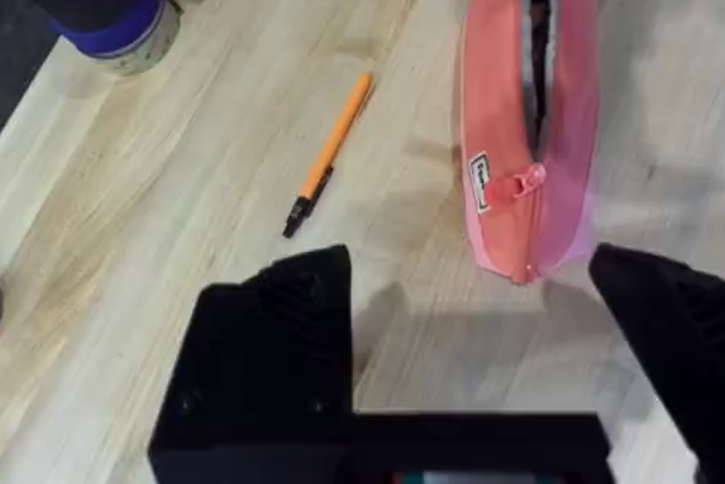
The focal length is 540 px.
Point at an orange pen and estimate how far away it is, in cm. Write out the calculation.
Pixel: (329, 149)
Endpoints: (286, 238), (371, 74)
Size in pixels = sqrt((371 - 286)**2 + (238 - 74)**2) = 185 px
True size ~ 14.6 cm
Distance from the camera = focal length * true size / size in pixels = 540 * 14.6 / 185 = 42.6 cm
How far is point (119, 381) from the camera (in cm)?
41.6
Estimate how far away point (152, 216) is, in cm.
44.8
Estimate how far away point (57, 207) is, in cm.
47.1
